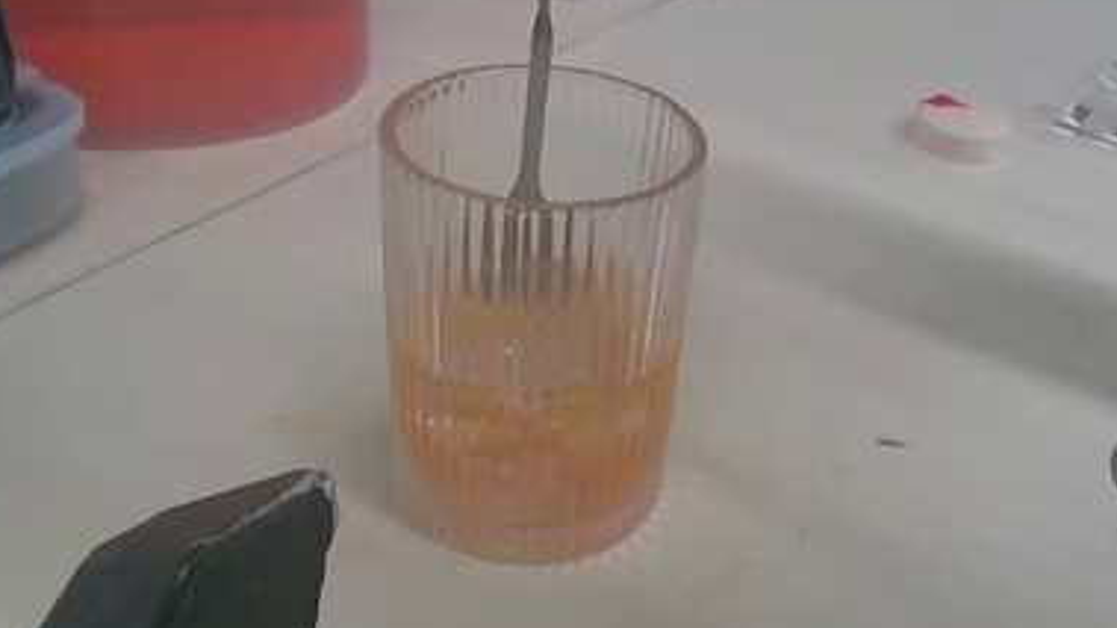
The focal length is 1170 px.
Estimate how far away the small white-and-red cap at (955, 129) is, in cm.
45.4
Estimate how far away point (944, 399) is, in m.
0.331
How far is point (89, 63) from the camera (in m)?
0.390
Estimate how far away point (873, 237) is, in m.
0.405
